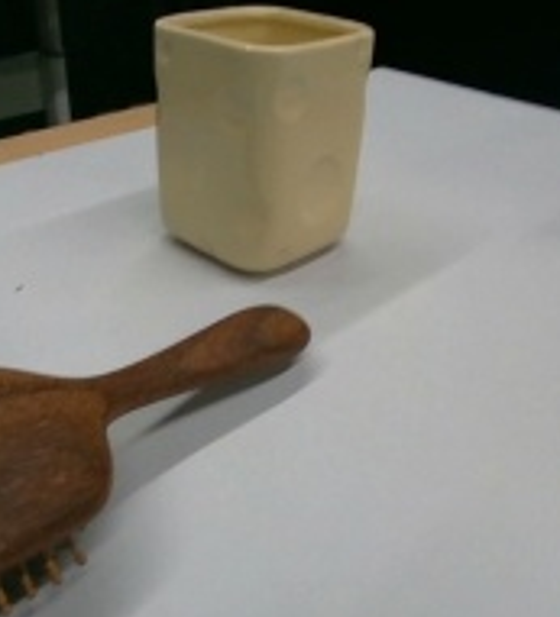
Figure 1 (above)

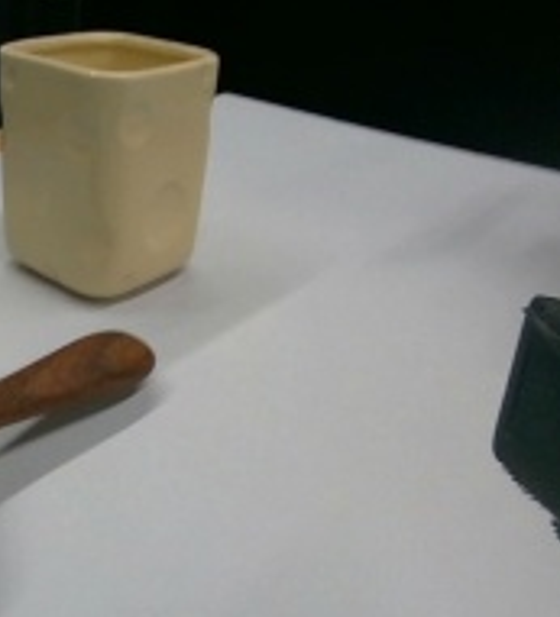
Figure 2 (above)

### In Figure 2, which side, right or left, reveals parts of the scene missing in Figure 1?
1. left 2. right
2.

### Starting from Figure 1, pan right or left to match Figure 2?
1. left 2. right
2.

